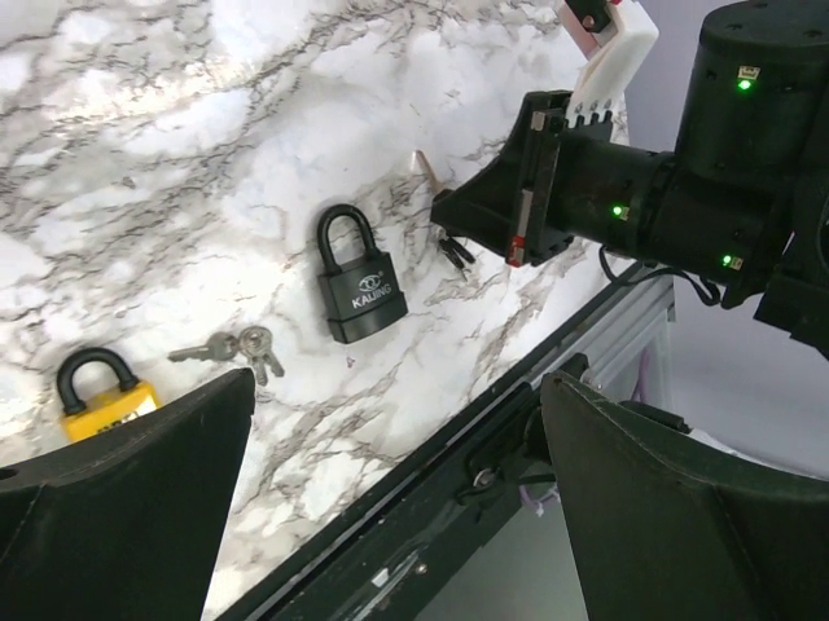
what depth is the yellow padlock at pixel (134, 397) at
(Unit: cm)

About 26 centimeters.

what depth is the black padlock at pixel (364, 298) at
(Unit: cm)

About 34 centimeters.

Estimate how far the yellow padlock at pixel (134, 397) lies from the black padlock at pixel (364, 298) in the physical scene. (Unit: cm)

About 15 centimeters apart.

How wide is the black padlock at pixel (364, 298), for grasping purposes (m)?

I'd put it at 0.05 meters.

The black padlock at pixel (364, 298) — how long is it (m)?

Estimated 0.09 meters.

